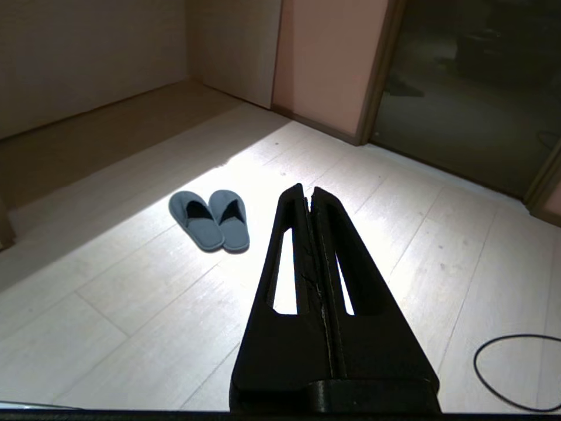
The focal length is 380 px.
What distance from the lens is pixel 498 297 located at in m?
1.024

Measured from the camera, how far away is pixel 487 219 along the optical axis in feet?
4.295

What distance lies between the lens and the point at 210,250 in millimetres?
1057

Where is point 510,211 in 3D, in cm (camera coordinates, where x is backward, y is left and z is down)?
(-136.1, -83.8, 0.3)

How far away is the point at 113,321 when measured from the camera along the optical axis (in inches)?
33.37

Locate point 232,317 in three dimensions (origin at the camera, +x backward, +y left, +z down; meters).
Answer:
(-0.896, 0.114, 0.254)

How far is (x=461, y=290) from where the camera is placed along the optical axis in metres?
1.038

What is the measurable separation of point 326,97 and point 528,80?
726 millimetres

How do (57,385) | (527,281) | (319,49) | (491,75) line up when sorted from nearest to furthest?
(57,385)
(527,281)
(491,75)
(319,49)

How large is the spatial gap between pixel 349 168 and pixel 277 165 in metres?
0.287

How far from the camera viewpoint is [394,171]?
1.498m

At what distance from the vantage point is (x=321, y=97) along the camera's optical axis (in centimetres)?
162.3

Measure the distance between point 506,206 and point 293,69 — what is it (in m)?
1.010

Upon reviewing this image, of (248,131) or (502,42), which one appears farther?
(248,131)

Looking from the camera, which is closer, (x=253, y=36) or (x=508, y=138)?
(x=508, y=138)

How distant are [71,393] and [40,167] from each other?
84.5cm

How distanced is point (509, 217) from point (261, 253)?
0.920 m

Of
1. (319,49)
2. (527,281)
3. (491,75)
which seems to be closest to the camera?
(527,281)

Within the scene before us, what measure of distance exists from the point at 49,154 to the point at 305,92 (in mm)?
1033

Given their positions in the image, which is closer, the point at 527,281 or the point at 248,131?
the point at 527,281

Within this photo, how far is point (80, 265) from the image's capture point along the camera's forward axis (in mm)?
965

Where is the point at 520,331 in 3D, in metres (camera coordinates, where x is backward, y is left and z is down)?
(-0.939, -0.605, 0.306)

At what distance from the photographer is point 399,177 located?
4.798 feet
